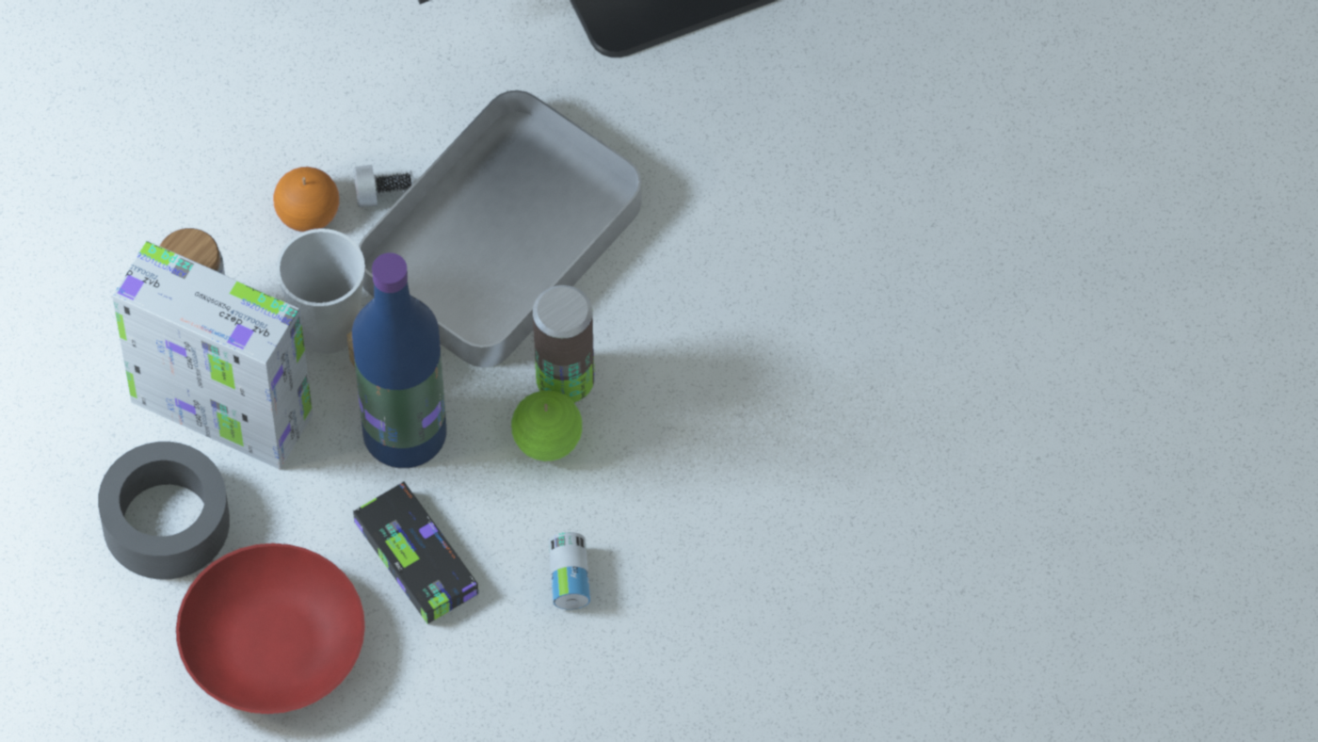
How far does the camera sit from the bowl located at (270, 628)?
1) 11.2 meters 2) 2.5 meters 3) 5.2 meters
3
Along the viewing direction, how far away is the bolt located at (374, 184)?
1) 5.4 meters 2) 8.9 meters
1
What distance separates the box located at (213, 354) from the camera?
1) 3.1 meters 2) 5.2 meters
2
